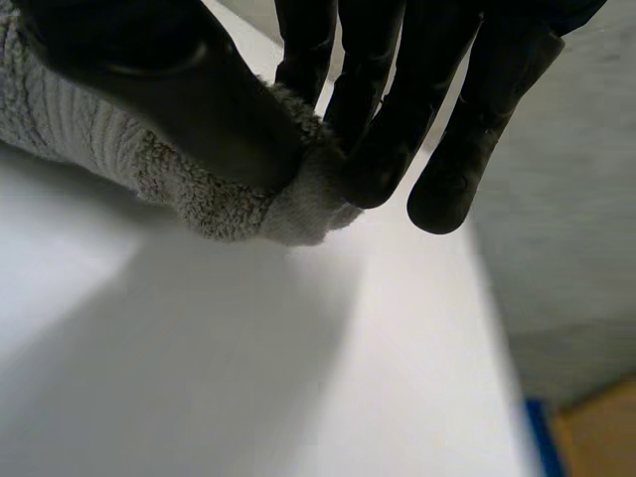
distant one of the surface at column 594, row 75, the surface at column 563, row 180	surface at column 563, row 180
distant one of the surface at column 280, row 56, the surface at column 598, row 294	surface at column 598, row 294
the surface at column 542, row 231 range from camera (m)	0.662
